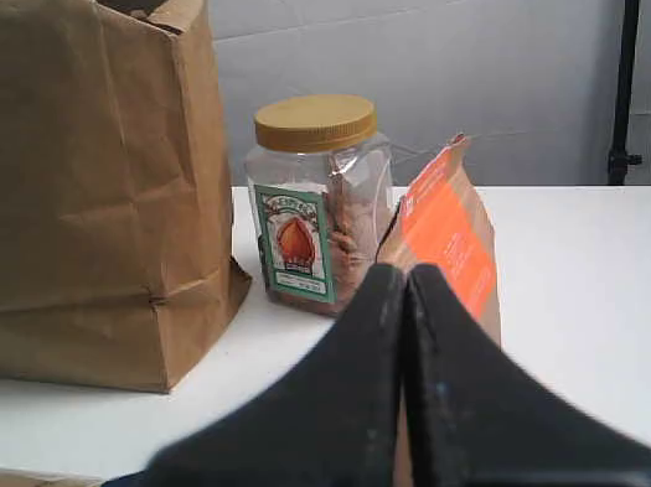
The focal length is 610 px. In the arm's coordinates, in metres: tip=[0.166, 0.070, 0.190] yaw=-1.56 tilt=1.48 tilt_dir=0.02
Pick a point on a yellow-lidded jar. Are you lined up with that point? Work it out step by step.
Yellow-lidded jar: pixel (316, 205)
Going straight down, the gripper lands: below the picture
Error right in the picture ≈ -0.068 m
Error up in the picture ≈ 0.311 m
Picture right, in the arm's axes = (cos(yaw), sin(yaw)) = (cos(-1.56), sin(-1.56)) = (0.011, -1.000)
Picture up, in the arm's axes = (-sin(yaw), cos(yaw)) = (1.000, 0.011)
Move = error right × picture right + error up × picture up = -0.068 × (0.011, -1.000) + 0.311 × (1.000, 0.011) = (0.310, 0.071) m
New position = tip + move = (0.166, 0.070) + (0.310, 0.071) = (0.476, 0.141) m
Distance to move = √(0.310² + 0.071²) = 0.318 m
Lined up (within 0.02 m)? 0.318 ≥ 0.02, so no
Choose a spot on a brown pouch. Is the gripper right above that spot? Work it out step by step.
Brown pouch: pixel (449, 236)
Going straight down, the gripper lands: below the picture
Error right in the picture ≈ 0.023 m
Error up in the picture ≈ 0.184 m
Picture right, in the arm's axes = (cos(yaw), sin(yaw)) = (cos(-1.56), sin(-1.56)) = (0.011, -1.000)
Picture up, in the arm's axes = (-sin(yaw), cos(yaw)) = (1.000, 0.011)
Move = error right × picture right + error up × picture up = 0.023 × (0.011, -1.000) + 0.184 × (1.000, 0.011) = (0.184, -0.021) m
New position = tip + move = (0.166, 0.070) + (0.184, -0.021) = (0.350, 0.049) m
Distance to move = √(0.184² + (-0.021)²) = 0.185 m
Lined up (within 0.02 m)? 0.185 ≥ 0.02, so no
